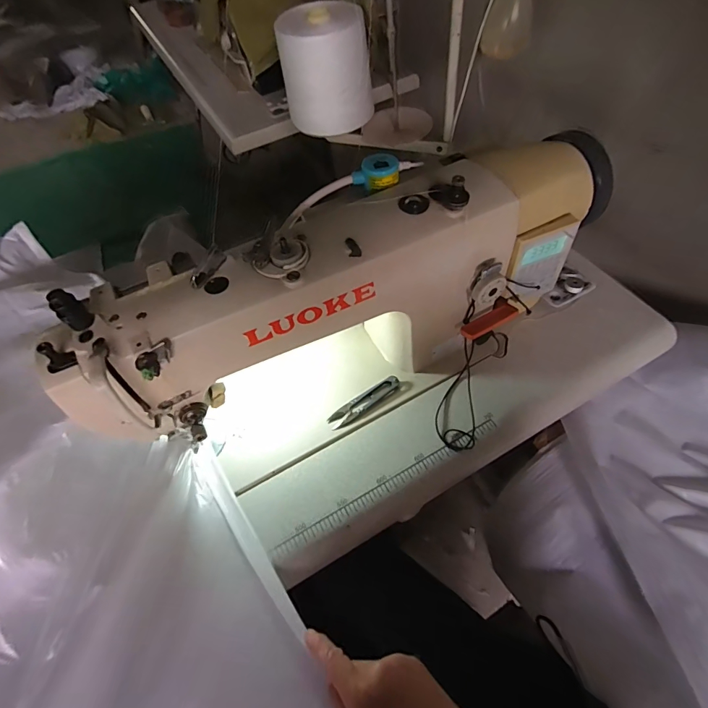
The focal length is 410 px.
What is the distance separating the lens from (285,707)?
0.358 meters

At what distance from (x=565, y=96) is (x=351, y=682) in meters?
1.008

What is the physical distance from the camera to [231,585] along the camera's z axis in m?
0.414

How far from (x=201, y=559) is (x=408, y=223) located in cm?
39.5

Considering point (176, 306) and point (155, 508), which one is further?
point (155, 508)

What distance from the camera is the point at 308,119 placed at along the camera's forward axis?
712 mm

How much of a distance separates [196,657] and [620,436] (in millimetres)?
655

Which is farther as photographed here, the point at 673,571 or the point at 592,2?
the point at 592,2

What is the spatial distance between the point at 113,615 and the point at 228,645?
0.346 ft

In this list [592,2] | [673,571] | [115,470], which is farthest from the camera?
[592,2]

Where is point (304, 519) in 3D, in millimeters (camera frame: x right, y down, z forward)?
(-53, 181, 456)

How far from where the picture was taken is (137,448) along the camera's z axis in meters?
0.496

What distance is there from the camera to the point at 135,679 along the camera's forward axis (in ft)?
1.172

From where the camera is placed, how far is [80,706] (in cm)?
34.2

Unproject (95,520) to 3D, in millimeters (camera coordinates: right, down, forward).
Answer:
(-260, 168, 430)

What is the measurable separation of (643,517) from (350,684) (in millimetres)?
485

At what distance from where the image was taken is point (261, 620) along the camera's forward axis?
39.6 centimetres

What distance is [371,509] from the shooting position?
1.495ft

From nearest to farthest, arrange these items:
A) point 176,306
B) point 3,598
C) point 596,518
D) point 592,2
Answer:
1. point 176,306
2. point 3,598
3. point 596,518
4. point 592,2

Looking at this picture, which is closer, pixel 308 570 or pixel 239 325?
pixel 239 325

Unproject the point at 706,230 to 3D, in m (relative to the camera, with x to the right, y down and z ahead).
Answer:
(0.496, -0.174, 0.545)

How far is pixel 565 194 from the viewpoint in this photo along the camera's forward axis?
17.00 inches

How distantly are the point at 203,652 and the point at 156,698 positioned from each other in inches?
1.66
